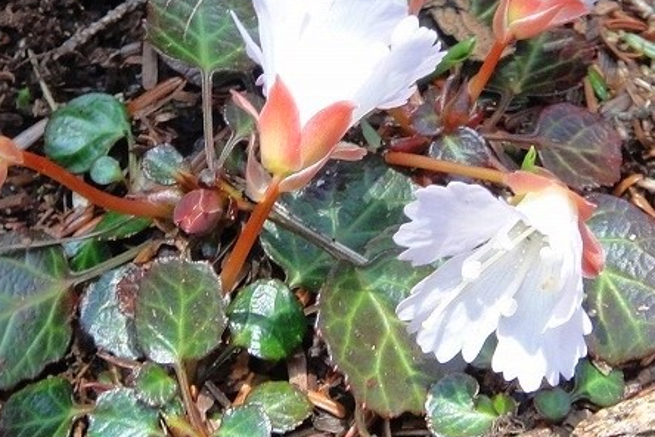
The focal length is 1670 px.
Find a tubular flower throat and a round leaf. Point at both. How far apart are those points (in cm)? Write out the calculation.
Tubular flower throat: at (323, 67), depth: about 20.0 cm
Round leaf: at (375, 335), depth: about 22.0 cm
Gap across the image: about 3.5 cm
Depth gap = 22.0 - 20.0 = 2.0 cm
Straight-line distance = sqrt(gap across the image^2 + depth gap^2) = sqrt(3.5^2 + 2.0^2) = 4.0 cm
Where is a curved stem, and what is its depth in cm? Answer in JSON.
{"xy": [93, 191], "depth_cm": 22.0}
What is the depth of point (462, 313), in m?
0.204
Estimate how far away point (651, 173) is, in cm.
23.7
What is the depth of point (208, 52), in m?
0.239
